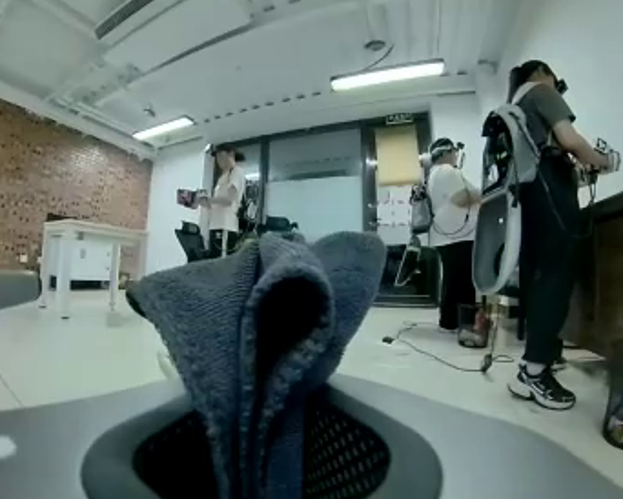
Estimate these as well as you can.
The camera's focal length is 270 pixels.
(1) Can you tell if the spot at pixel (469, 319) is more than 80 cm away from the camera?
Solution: Yes.
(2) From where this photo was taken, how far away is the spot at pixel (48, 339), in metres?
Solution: 1.099 m.
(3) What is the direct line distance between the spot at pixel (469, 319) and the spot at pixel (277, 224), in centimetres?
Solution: 226.3 cm.
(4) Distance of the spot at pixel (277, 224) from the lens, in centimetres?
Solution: 326.8 cm.
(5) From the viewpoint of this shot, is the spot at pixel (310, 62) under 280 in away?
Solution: Yes.
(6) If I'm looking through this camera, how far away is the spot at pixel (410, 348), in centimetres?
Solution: 162.2 cm.
